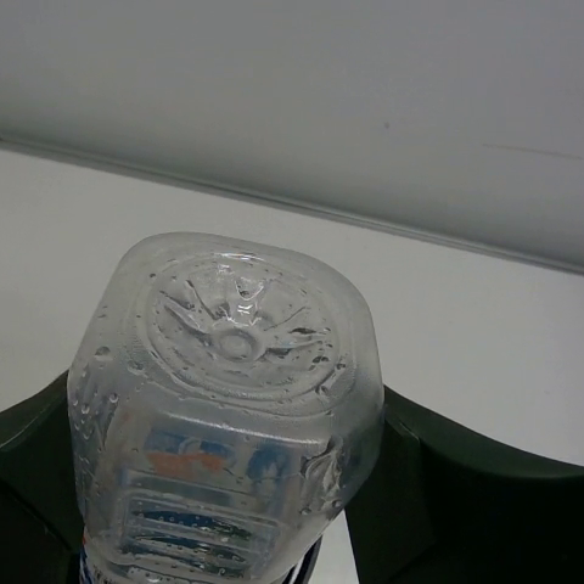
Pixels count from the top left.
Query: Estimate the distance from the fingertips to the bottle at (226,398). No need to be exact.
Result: The gap is 2 in.
